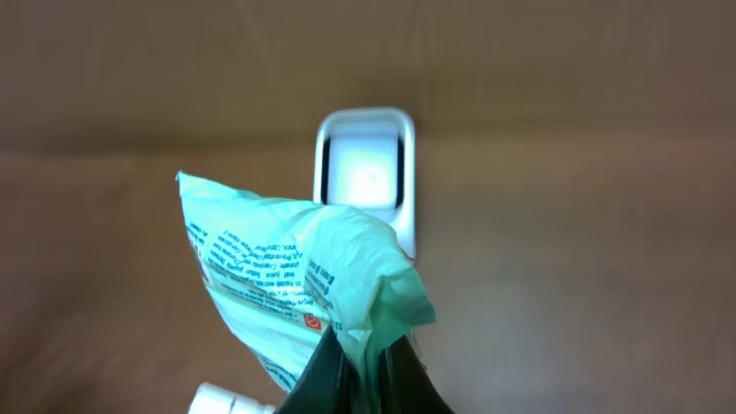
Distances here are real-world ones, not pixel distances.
- How far from the spot at (x=498, y=312) is the spot at (x=434, y=271)? Roughly is fine. Write numbers in words.
- seven centimetres
- The spot at (x=110, y=213) or the spot at (x=89, y=48), farther from camera?
- the spot at (x=110, y=213)
- If you measured straight from the spot at (x=202, y=326) to the spot at (x=559, y=346) with a ruler, what would you get? Roughly is fine. Write numbers in words.
- thirty-two centimetres
- How far into the scene is the spot at (x=498, y=312), counting from the camera? Roughly is fine. Write numbers in words.
- thirty-two centimetres
- Which is closest to the camera between the spot at (x=202, y=326) and the spot at (x=559, y=346)?
- the spot at (x=559, y=346)
- Camera-to-spot at (x=434, y=271) range? Roughly is fine. Write numbers in words.
- thirty-five centimetres
